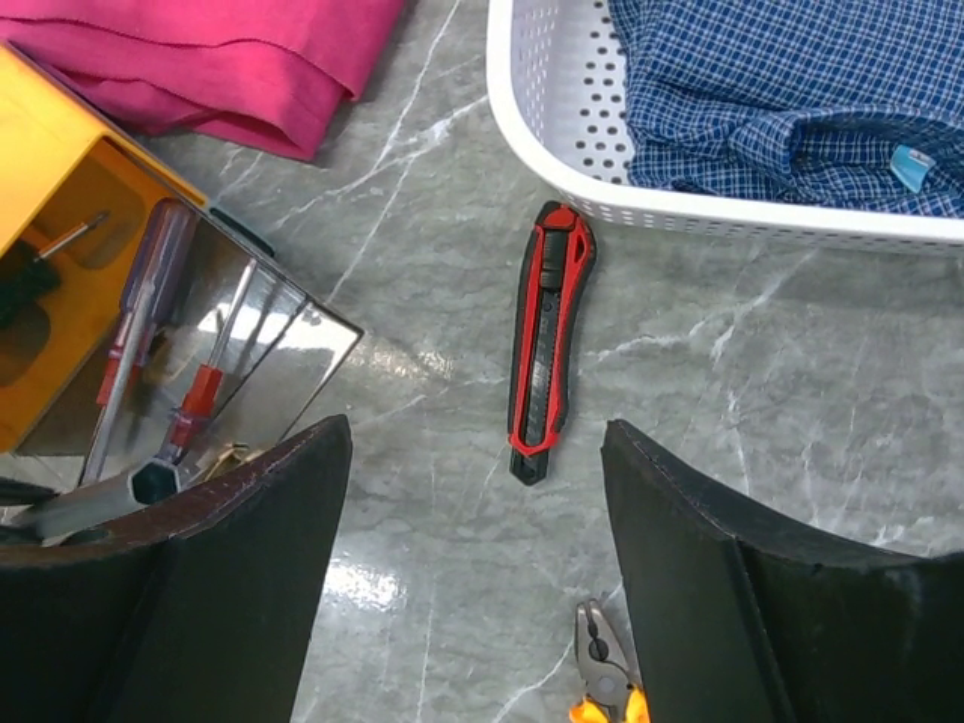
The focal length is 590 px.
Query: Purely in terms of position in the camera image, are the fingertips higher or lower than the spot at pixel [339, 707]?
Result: higher
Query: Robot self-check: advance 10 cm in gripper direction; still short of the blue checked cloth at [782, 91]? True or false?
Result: true
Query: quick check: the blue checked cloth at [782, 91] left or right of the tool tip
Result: right
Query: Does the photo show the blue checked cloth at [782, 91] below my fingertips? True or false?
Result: false
